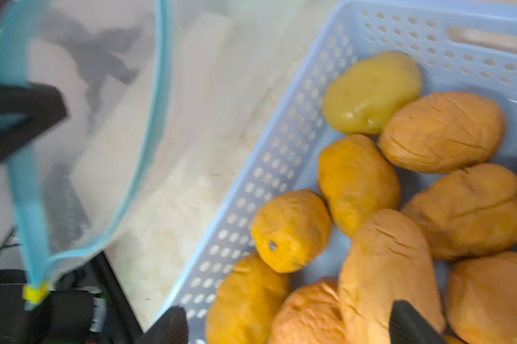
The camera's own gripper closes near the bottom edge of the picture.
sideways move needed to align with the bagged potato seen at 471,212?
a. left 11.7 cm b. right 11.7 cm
b
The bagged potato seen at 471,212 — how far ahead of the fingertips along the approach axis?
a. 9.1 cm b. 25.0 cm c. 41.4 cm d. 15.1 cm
a
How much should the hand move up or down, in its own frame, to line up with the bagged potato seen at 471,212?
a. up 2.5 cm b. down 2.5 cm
b
